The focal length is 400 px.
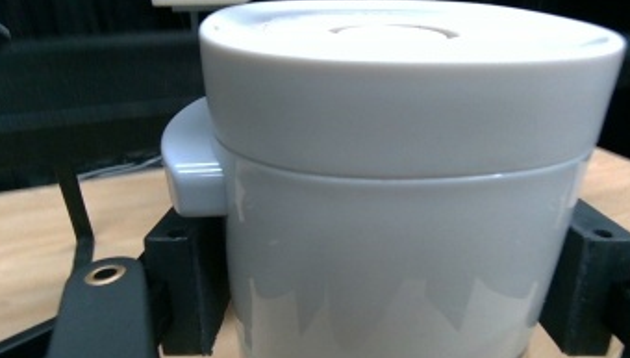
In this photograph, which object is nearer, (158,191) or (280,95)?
(280,95)

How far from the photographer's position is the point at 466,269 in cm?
6.3

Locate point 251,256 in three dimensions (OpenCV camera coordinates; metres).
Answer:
(-0.011, 0.014, 0.073)

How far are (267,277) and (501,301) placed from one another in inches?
1.62

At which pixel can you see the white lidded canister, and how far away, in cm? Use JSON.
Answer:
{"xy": [408, 197], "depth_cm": 5.7}

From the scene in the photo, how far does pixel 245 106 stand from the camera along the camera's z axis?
5.9 cm

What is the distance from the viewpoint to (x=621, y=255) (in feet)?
0.245

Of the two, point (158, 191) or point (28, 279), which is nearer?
point (28, 279)

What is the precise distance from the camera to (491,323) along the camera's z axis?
71 millimetres

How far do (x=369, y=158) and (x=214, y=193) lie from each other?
31mm

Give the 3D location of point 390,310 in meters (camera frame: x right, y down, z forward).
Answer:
(0.012, 0.021, 0.065)

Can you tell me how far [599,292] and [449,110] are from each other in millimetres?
55

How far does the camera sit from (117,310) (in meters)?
0.064

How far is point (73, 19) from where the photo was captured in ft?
5.401

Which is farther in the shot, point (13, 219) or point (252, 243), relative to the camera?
point (13, 219)

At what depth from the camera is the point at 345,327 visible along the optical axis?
2.66 inches

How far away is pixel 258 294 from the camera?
0.247 ft

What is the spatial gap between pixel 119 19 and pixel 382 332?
1943mm
